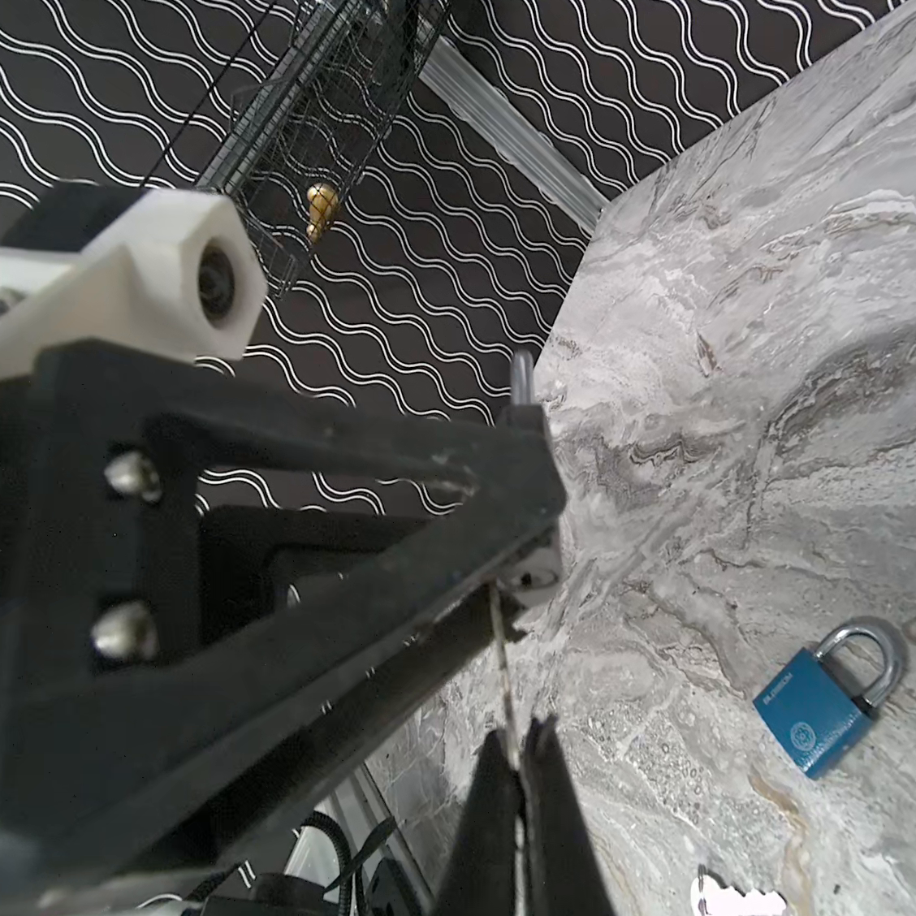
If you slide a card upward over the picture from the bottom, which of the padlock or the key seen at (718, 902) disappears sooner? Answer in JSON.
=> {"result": "the key"}
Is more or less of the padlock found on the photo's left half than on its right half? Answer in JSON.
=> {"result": "less"}
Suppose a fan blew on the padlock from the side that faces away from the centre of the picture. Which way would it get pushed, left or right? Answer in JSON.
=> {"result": "left"}
